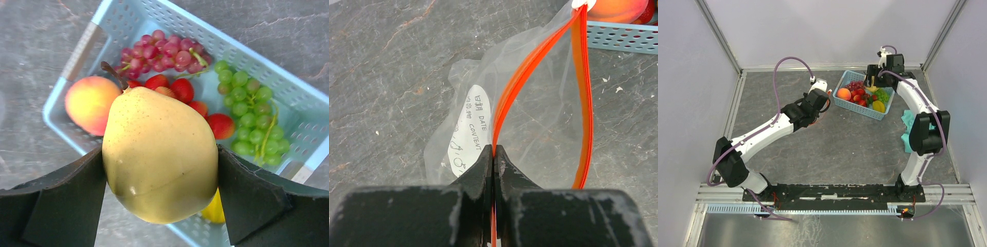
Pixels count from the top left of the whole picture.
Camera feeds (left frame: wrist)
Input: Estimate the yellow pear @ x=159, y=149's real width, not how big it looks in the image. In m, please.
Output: 0.068m
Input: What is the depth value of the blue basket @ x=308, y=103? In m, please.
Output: 0.215m
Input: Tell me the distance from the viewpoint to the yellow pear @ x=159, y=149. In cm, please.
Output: 10.3cm
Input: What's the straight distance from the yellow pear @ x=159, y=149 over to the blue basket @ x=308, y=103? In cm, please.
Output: 19.8cm
